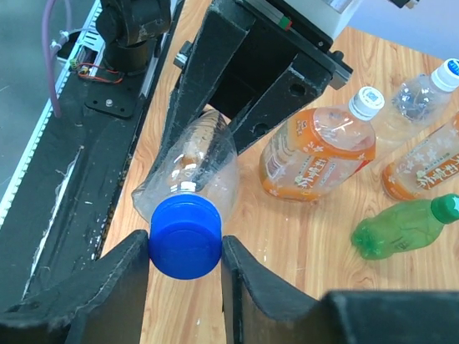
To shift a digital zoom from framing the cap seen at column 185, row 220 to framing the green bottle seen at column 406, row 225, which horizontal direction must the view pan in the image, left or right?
right
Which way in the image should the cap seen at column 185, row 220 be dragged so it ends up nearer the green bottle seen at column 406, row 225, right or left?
right
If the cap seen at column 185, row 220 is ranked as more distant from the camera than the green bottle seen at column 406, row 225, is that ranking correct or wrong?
wrong
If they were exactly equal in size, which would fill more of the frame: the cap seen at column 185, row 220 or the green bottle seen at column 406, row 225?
the cap
